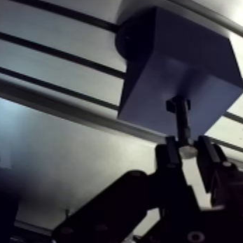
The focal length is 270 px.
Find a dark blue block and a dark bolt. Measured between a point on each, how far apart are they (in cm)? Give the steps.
Dark blue block: at (183, 66), depth: about 17.5 cm
Dark bolt: at (181, 120), depth: about 18.8 cm
Difference in the image plane: about 3.6 cm
Depth difference = 18.8 - 17.5 = 1.3 cm
Straight-line distance = sqrt(difference in the image plane^2 + depth difference^2) = sqrt(3.6^2 + 1.3^2) = 3.8 cm
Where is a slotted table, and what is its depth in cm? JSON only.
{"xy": [40, 137], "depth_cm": 35.1}
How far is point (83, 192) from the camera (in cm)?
47.4
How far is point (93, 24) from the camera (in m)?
0.234
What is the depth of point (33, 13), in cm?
22.4
